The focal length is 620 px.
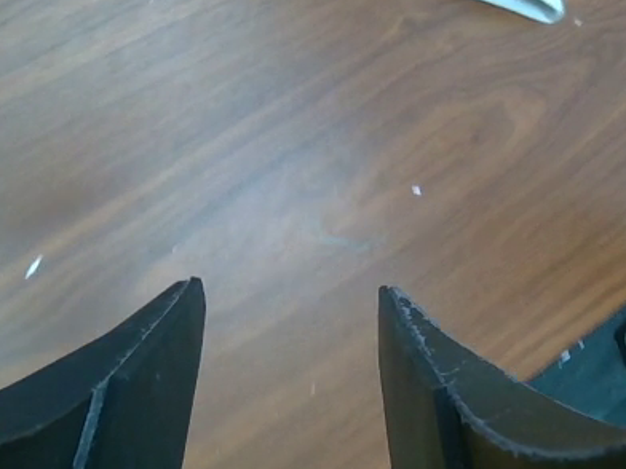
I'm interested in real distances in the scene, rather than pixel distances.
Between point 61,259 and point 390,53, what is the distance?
0.687ft

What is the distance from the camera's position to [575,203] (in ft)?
1.396

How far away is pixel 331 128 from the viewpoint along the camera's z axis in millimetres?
347

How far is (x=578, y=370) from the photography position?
446 mm

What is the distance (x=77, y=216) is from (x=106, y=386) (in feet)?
0.767

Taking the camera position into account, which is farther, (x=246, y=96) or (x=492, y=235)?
(x=492, y=235)

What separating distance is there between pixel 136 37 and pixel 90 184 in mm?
75

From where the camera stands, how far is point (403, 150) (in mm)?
367

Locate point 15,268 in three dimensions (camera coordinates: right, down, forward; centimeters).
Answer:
(-14.0, 1.6, 29.6)

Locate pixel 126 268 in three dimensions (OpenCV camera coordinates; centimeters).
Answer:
(-9.3, 1.7, 31.6)

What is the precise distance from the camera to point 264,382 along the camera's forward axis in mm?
355

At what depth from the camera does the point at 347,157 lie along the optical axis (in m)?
0.353

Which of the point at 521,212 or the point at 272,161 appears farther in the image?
the point at 521,212

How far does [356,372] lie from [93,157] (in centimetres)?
19.4

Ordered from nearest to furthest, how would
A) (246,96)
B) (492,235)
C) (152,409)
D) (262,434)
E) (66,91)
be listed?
1. (152,409)
2. (66,91)
3. (246,96)
4. (262,434)
5. (492,235)

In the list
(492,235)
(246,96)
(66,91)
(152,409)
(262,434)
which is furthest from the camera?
(492,235)

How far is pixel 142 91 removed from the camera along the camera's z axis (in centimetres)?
30.5

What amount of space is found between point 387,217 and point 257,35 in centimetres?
12.8

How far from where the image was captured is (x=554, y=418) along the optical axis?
2.97 inches

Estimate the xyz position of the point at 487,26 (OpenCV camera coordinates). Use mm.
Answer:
(109, -129, 377)

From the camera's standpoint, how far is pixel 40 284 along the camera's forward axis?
301 mm

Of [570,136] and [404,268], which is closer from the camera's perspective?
[404,268]

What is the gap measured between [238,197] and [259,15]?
97 mm
